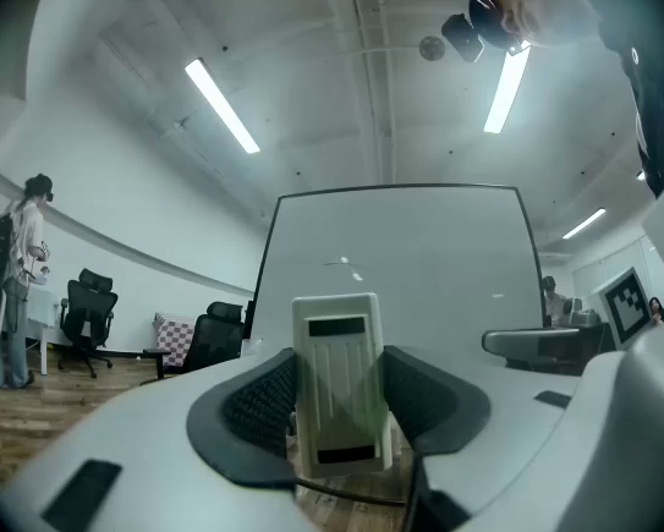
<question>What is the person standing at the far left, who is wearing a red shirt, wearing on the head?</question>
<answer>The shirt is pale, not red; a dark cap or headgear.</answer>
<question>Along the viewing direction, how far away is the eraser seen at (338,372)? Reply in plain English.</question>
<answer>Depth: 9.1 cm.</answer>
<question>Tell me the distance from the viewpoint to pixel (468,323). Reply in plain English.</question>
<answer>58.1 cm.</answer>
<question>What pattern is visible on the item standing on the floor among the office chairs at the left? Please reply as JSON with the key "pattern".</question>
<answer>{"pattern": "checkered"}</answer>
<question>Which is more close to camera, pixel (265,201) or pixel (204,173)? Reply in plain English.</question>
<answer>Pixel (204,173) is closer.</answer>
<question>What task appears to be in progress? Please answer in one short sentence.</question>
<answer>The gripper appears to be holding an eraser-like block in front of a whiteboard, probably to wipe it.</answer>
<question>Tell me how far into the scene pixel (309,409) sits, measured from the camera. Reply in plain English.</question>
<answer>It's roughly 8.4 cm from the lens.</answer>
